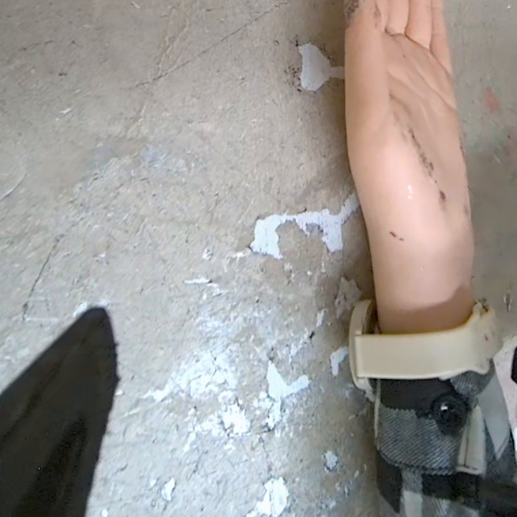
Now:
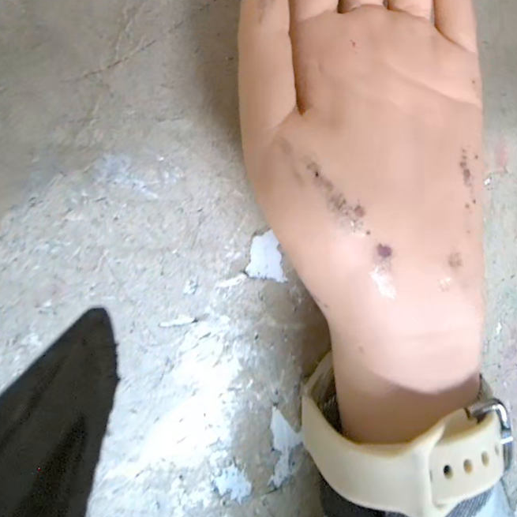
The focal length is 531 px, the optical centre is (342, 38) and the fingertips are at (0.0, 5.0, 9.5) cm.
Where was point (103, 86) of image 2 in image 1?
[148, 94]
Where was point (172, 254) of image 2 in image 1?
[194, 227]
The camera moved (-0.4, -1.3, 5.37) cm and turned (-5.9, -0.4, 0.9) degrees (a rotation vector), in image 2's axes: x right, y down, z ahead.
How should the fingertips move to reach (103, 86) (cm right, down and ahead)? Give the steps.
In image 1: (148, 94)
Lens distortion: small
With the camera's turn undone = (148, 94) rotated by (5.9, 0.4, -0.9) degrees = (154, 42)
Shift in x = 154 - 103 = 51 px
Pixels from centre = 154 - 342 = -188 px
Depth = (focal length * move right - pixels from centre * move ahead) / shift = (531 * (-0.4) - (-188) * 5.37) / 51 = (-212.4 - (-1009.56)) / 51 = 797.16 / 51 = 15.6 cm
Right of the camera = (x - centre x) * depth / focal length = (103 - 342) * 15.6 / 531 = -7.0 cm
Down from the camera = (y - centre y) * depth / focal length = (86 - 38) * 15.6 / 531 = 1.4 cm
From the fingertips = (right, down, depth) - fingertips = (-7.0, 1.4, 15.6) - (0.0, 5.0, 9.5) = (-7.0, -3.6, 6.1) cm
Between the fingers? no
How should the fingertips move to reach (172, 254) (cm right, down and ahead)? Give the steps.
In image 1: (194, 227)
Lens distortion: small
With the camera's turn undone = (194, 227) rotated by (5.9, 0.4, -0.9) degrees = (205, 169)
Shift in y = 169 - 254 = -85 px
Pixels from centre = 169 - 38 = 131 px
Depth = (focal length * move down - pixels from centre * move ahead) / shift = (531 * (-1.3) - 131 * 5.37) / (-85) = (-690.3 - 703.47) / (-85) = -1393.77 / (-85) = 16.4 cm
Right of the camera ~ -5.3 cm
Down from the camera ~ 6.3 cm
From the fingertips = (right, down, depth) - fingertips = (-5.3, 6.3, 16.4) - (0.0, 5.0, 9.5) = (-5.3, 1.3, 6.9) cm
Between the fingers? no
